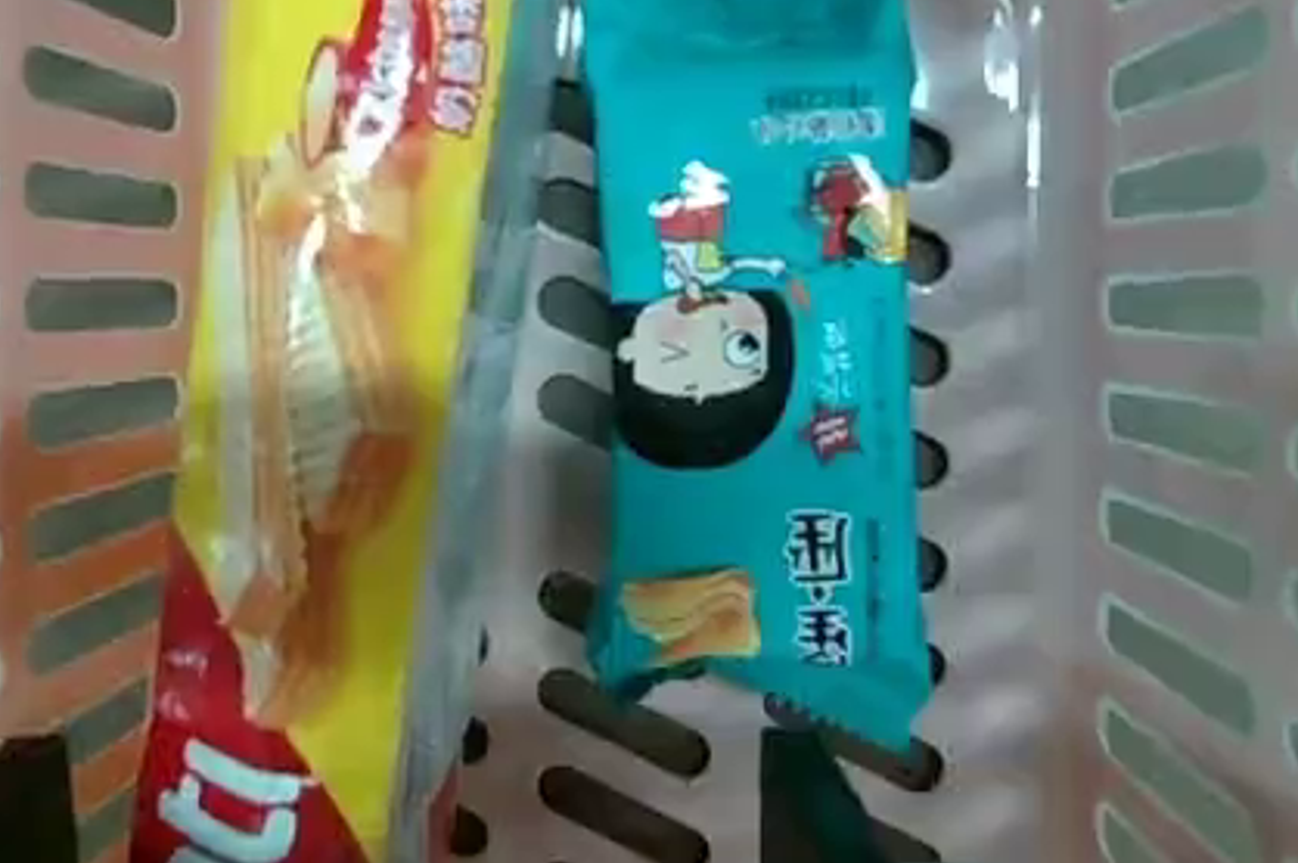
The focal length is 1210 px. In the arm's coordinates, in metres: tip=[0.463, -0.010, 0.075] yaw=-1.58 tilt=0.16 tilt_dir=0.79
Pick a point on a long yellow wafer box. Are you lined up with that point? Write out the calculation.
Long yellow wafer box: at (386, 29)
Spot straight below the gripper: (426, 742)
Error right in the picture ~ 0.001 m
Error up in the picture ~ 0.086 m
Picture right, in the arm's axes = (cos(yaw), sin(yaw)) = (cos(-1.58), sin(-1.58)) = (-0.009, -1.000)
Picture up, in the arm's axes = (-sin(yaw), cos(yaw)) = (1.000, -0.009)
Move = error right * picture right + error up * picture up = 0.001 * (-0.009, -1.000) + 0.086 * (1.000, -0.009) = (0.086, -0.002) m
New position = tip + move = (0.463, -0.010) + (0.086, -0.002) = (0.549, -0.012) m
Distance to move = sqrt(0.086**2 + (-0.002)**2) = 0.086 m
Lined up (within 0.02 m)? 0.086 >= 0.02, so no
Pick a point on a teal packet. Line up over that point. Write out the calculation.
Teal packet: at (753, 91)
Spot straight below the gripper: (426, 742)
Error right in the picture ~ 0.046 m
Error up in the picture ~ 0.089 m
Picture right, in the arm's axes = (cos(yaw), sin(yaw)) = (cos(-1.58), sin(-1.58)) = (-0.009, -1.000)
Picture up, in the arm's axes = (-sin(yaw), cos(yaw)) = (1.000, -0.009)
Move = error right * picture right + error up * picture up = 0.046 * (-0.009, -1.000) + 0.089 * (1.000, -0.009) = (0.089, -0.047) m
New position = tip + move = (0.463, -0.010) + (0.089, -0.047) = (0.552, -0.057) m
Distance to move = sqrt(0.089**2 + (-0.047)**2) = 0.101 m
Already lined up (within 0.02 m)? 0.101 >= 0.02, so no
